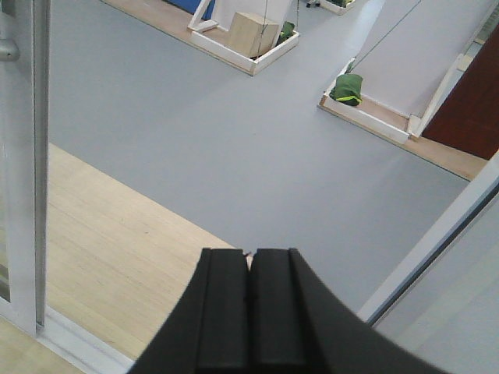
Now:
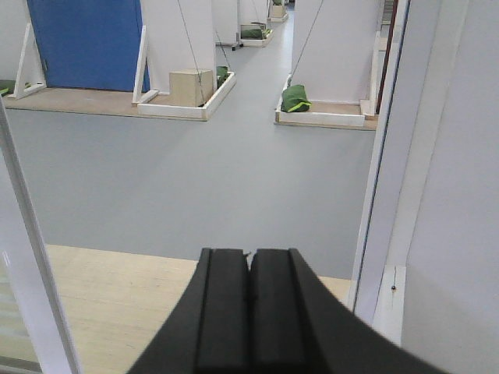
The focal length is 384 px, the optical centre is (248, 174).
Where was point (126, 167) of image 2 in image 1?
[158, 94]
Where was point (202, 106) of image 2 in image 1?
[254, 59]
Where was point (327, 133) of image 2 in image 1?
[364, 137]
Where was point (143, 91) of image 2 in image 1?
[202, 18]
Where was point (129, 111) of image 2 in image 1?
[181, 35]
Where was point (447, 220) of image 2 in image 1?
[458, 352]
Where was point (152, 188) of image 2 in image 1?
[175, 127]
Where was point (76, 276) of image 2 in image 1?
[73, 191]
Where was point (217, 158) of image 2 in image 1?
[249, 121]
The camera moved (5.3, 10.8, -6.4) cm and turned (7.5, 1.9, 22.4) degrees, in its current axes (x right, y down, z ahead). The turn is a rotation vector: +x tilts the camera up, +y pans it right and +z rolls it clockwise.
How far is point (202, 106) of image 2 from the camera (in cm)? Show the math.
In image 1: (254, 59)
Lens distortion: small
With the camera's turn undone = (254, 59) rotated by (-7.5, -1.9, -22.4) degrees = (208, 119)
Parallax in y = 119 - 106 = 13 px
Pixels from centre = 119 - 174 = -55 px
Depth = (focal length * move down - pixels from centre * move ahead) / parallax = (384 * 10.8 - (-55) * (-6.4)) / 13 = (4147.2 - 352) / 13 = 3795.2 / 13 = 291.9 cm
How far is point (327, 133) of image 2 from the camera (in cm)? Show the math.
In image 1: (364, 137)
Lens distortion: small
With the camera's turn undone = (364, 137) rotated by (-7.5, -1.9, -22.4) degrees = (337, 148)
Parallax in y = 148 - 133 = 15 px
Pixels from centre = 148 - 174 = -26 px
Depth = (focal length * move down - pixels from centre * move ahead) / parallax = (384 * 10.8 - (-26) * (-6.4)) / 15 = (4147.2 - 166.4) / 15 = 3980.8 / 15 = 265.4 cm
